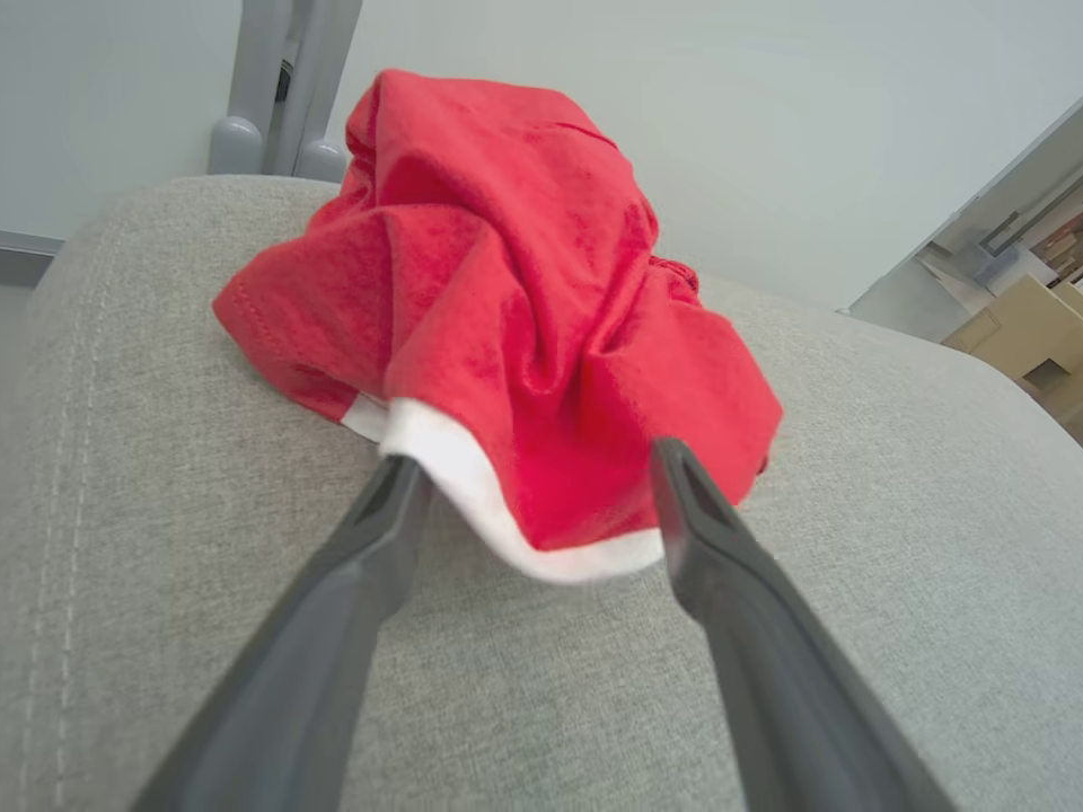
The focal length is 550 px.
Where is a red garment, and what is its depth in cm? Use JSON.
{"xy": [468, 297], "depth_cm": 11.4}
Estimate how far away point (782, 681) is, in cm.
6.2
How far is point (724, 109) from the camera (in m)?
0.597
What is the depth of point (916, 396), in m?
0.406
